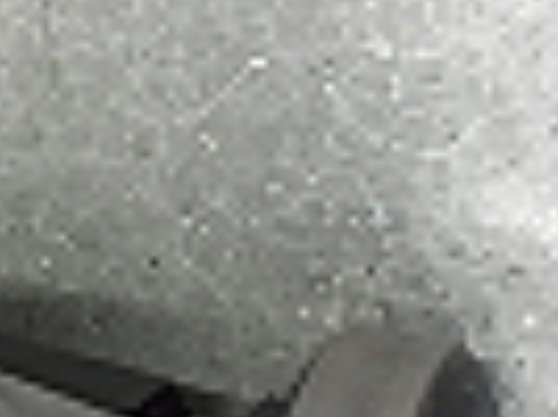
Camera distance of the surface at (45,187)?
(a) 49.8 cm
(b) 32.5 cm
a
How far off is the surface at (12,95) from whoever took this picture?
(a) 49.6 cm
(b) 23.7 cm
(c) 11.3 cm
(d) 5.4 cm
a
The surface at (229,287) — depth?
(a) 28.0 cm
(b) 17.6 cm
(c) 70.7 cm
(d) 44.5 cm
d
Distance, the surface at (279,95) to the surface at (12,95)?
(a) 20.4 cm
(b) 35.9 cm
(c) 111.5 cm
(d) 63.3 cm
a
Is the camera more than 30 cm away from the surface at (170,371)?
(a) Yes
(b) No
a
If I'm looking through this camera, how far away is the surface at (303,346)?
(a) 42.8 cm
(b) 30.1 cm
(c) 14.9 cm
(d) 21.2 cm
a
